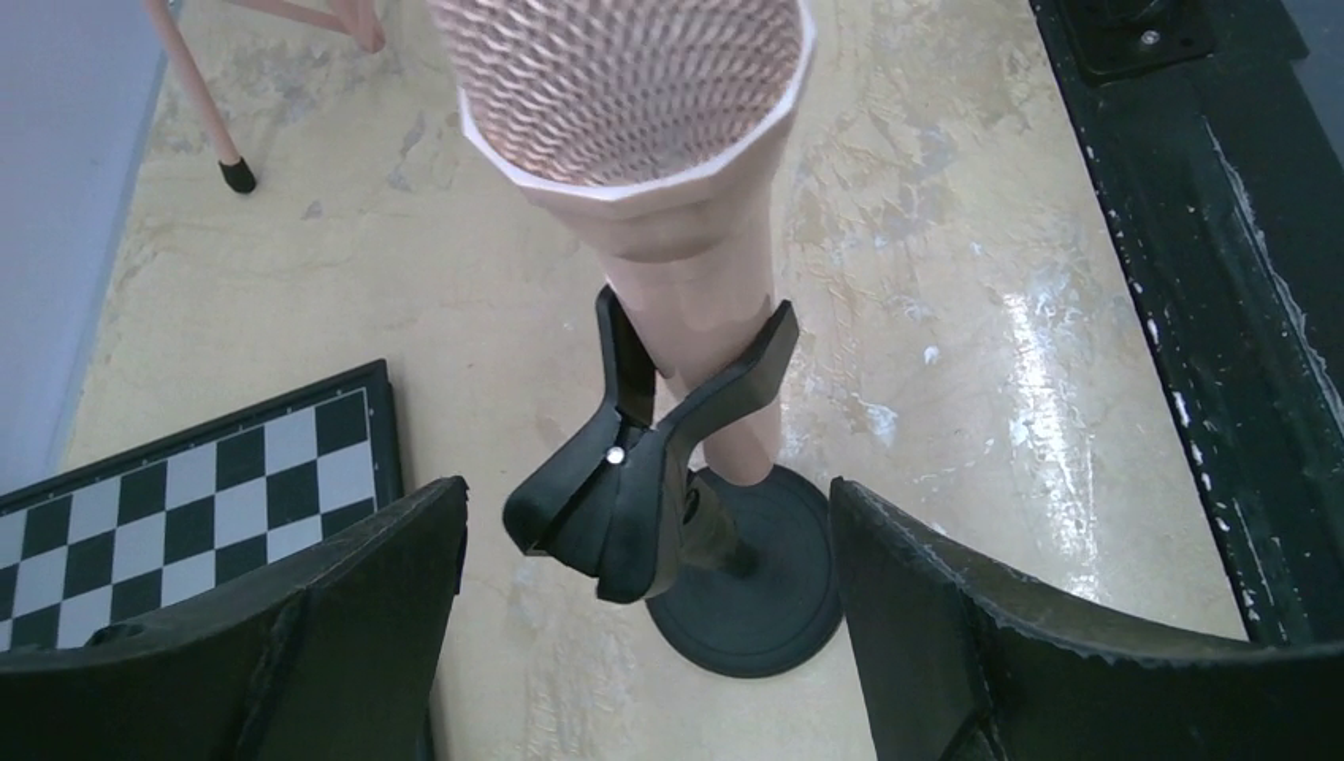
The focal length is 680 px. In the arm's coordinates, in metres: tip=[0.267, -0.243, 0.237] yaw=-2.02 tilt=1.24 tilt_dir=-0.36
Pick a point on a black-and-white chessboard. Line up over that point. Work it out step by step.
Black-and-white chessboard: pixel (146, 527)
Where the gripper would land: (652, 503)
Error right in the image ≈ -0.383 m
Error up in the image ≈ 0.044 m, after correcting for the viewing angle (in raw pixels, the point is below the landing spot)
Image right, in the arm's axes = (cos(yaw), sin(yaw)) = (cos(-2.02), sin(-2.02)) = (-0.434, -0.901)
Image up, in the arm's axes = (-sin(yaw), cos(yaw)) = (0.901, -0.434)
Move = error right · image right + error up · image up = -0.383 · (-0.434, -0.901) + 0.044 · (0.901, -0.434) = (0.206, 0.326) m
Goal = tip + move = (0.267, -0.243) + (0.206, 0.326) = (0.473, 0.083) m
Distance to move = √(0.206² + 0.326²) = 0.386 m
Lined up before the move (within 0.02 m)? 0.386 ≥ 0.02, so no
